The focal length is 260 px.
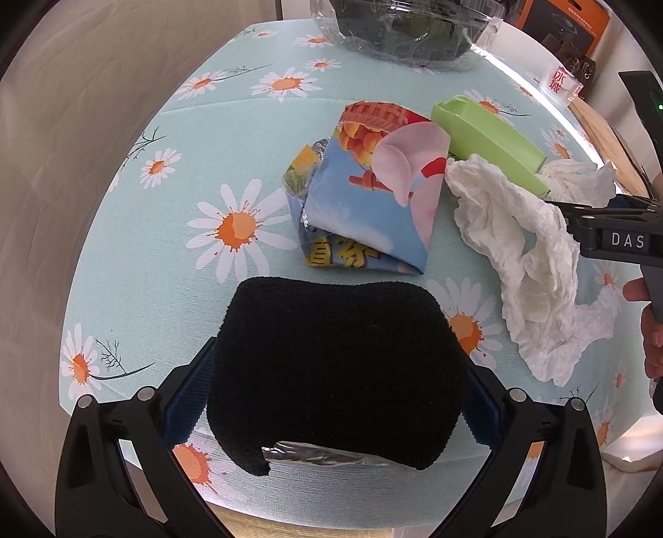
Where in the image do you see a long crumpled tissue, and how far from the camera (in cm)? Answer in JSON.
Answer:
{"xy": [526, 265], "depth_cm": 9.9}

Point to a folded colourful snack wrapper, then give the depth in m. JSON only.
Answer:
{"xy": [373, 195], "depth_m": 0.113}

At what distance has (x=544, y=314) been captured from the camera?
91 mm

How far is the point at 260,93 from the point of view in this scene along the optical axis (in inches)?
7.12

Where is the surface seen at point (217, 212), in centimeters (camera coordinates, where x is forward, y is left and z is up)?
(13.8, 6.7, 3.4)

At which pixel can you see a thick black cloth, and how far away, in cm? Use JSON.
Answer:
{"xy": [336, 373], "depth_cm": 6.0}

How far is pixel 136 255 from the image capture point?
0.129 m

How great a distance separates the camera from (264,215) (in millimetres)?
137

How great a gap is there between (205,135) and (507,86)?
1.214 feet

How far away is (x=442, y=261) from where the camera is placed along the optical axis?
12.8 cm

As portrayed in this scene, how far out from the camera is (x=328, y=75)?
7.51 inches

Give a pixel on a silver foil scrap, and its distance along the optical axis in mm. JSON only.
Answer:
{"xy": [323, 455], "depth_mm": 60}

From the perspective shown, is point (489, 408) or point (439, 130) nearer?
point (489, 408)

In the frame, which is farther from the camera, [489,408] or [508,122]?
[508,122]

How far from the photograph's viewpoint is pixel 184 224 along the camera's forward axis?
0.445 feet

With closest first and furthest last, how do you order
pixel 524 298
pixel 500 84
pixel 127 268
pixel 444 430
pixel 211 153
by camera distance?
pixel 444 430 < pixel 524 298 < pixel 127 268 < pixel 211 153 < pixel 500 84

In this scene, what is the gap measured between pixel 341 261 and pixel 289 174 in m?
0.050

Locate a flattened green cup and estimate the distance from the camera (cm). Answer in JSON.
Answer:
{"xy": [489, 145], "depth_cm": 11.7}

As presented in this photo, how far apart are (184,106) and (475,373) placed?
0.297 meters

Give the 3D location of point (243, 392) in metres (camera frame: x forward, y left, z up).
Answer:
(0.060, 0.023, -0.033)

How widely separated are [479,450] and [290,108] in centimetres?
26.0

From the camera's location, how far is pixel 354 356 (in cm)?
6.1
